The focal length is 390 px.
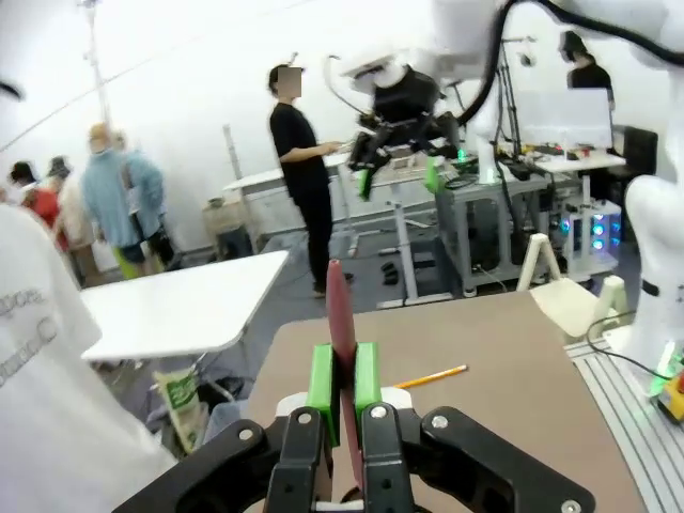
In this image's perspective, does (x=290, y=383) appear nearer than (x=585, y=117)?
Yes

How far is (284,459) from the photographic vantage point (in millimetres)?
93

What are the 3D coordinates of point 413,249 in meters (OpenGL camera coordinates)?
(0.504, 0.124, -2.845)

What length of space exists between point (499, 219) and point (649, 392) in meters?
1.825

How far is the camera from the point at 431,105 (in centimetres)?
47.2

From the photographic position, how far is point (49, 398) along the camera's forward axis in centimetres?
38.9

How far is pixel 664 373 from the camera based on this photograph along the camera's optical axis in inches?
23.29

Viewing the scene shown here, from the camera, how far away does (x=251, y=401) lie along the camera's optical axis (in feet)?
2.289

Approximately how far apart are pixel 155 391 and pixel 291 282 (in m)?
1.529

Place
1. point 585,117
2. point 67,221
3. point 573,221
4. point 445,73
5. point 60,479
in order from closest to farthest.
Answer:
1. point 60,479
2. point 445,73
3. point 585,117
4. point 573,221
5. point 67,221

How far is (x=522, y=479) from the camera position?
0.079m

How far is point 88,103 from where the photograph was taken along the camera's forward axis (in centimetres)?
382.9

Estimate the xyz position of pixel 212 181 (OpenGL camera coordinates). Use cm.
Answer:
(-152.9, 97.9, -421.8)

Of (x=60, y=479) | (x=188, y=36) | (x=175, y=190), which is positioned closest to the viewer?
(x=60, y=479)

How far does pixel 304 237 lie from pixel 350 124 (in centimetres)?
131.0

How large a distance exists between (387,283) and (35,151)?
16.926ft

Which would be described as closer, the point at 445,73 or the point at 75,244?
the point at 445,73

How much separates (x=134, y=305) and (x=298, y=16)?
3474 millimetres

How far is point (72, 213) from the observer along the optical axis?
9.060 feet

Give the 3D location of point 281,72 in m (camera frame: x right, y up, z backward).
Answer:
(-0.432, 1.323, -2.397)

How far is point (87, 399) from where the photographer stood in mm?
472

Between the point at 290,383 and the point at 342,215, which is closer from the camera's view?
the point at 290,383

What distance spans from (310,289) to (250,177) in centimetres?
121.7
